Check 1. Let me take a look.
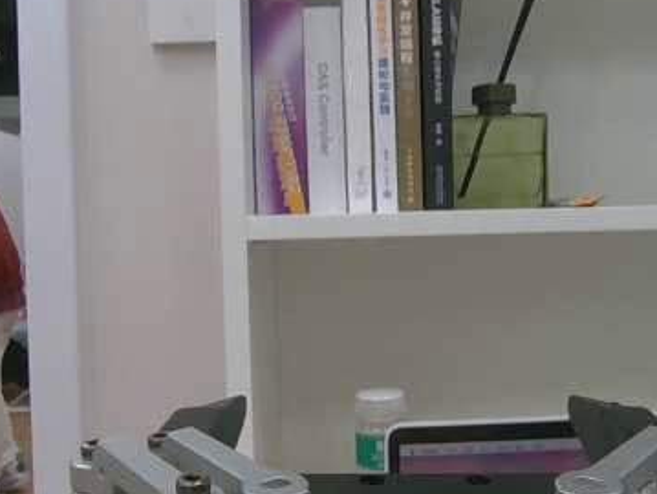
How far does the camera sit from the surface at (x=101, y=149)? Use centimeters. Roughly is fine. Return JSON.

{"value_cm": 78}

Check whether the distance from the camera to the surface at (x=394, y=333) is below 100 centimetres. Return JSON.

{"value": true}

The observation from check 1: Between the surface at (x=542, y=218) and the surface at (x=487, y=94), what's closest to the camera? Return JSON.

{"value": "surface at (x=542, y=218)"}

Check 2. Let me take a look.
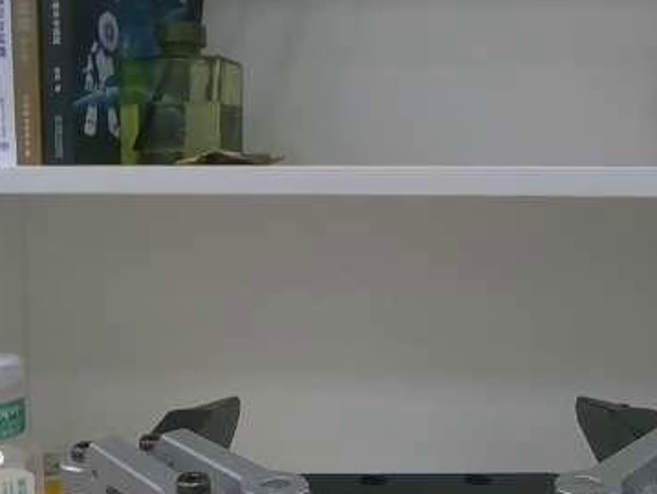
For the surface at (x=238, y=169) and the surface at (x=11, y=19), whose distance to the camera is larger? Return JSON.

{"value": "surface at (x=11, y=19)"}

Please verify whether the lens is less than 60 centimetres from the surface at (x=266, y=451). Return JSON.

{"value": false}

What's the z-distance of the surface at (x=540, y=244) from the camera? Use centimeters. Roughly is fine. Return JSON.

{"value_cm": 67}

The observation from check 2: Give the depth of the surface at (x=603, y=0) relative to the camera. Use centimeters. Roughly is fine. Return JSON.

{"value_cm": 63}

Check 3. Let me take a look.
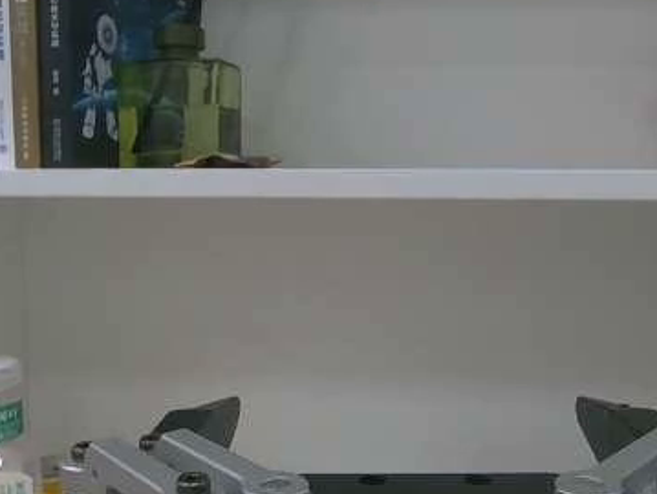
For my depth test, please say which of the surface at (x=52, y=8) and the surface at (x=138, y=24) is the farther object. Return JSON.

{"value": "surface at (x=138, y=24)"}

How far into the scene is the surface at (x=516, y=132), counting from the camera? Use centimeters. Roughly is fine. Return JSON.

{"value_cm": 66}

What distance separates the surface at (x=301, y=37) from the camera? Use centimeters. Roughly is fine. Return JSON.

{"value_cm": 69}

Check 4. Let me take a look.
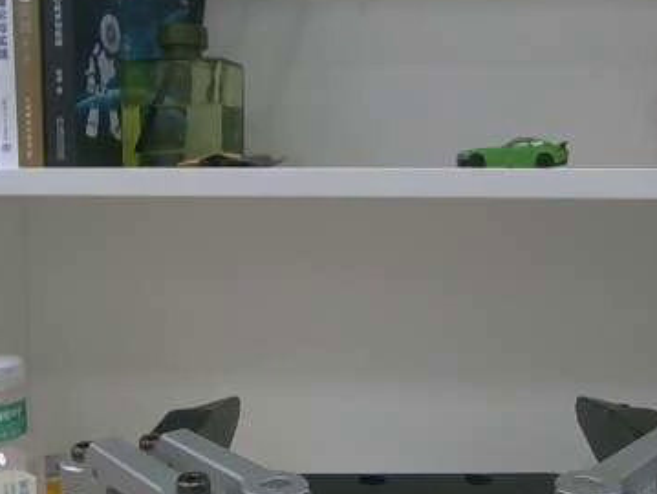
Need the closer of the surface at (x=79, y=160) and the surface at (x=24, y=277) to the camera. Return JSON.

{"value": "surface at (x=79, y=160)"}

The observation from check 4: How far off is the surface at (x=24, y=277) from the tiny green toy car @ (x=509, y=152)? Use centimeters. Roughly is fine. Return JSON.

{"value_cm": 51}

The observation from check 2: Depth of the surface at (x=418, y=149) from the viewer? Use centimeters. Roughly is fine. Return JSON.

{"value_cm": 68}

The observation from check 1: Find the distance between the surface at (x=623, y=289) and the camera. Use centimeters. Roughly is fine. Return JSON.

{"value_cm": 77}

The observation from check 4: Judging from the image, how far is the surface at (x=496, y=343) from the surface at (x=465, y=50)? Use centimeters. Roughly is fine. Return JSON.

{"value_cm": 28}

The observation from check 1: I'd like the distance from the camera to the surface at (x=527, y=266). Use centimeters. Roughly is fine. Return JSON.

{"value_cm": 77}

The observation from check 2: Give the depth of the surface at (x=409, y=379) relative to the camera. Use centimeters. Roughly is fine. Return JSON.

{"value_cm": 70}

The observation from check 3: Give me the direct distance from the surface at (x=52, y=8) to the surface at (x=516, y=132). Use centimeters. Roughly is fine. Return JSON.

{"value_cm": 40}

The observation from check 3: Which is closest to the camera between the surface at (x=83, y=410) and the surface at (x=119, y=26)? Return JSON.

{"value": "surface at (x=119, y=26)"}

